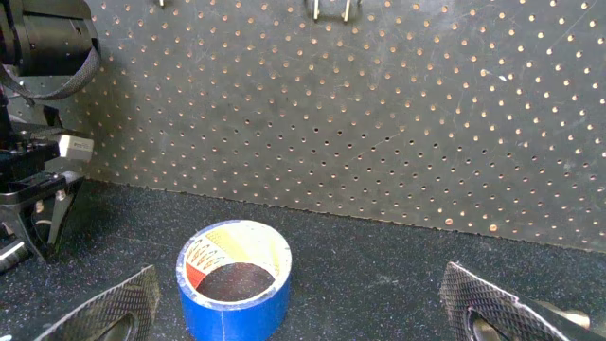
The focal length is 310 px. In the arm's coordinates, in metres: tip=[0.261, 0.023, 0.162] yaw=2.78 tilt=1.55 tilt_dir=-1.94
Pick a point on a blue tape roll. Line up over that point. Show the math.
Blue tape roll: at (235, 278)
Spot straight below the gripper: below the picture
Gap right in the picture ~ -0.050 m
Gap up in the picture ~ 0.130 m
Picture right, in the arm's axes = (cos(yaw), sin(yaw)) = (cos(2.78), sin(2.78)) = (-0.935, 0.354)
Picture up, in the arm's axes = (-sin(yaw), cos(yaw)) = (-0.354, -0.935)
Move = gap right * picture right + gap up * picture up = -0.050 * (-0.935, 0.354) + 0.130 * (-0.354, -0.935) = (0.001, -0.139) m
Target = tip + move = (0.261, 0.023) + (0.001, -0.139) = (0.262, -0.116) m
Length of the move = sqrt(0.001**2 + (-0.139)**2) = 0.139 m
Lined up before the move (within 0.02 m)? 0.139 >= 0.02, so no
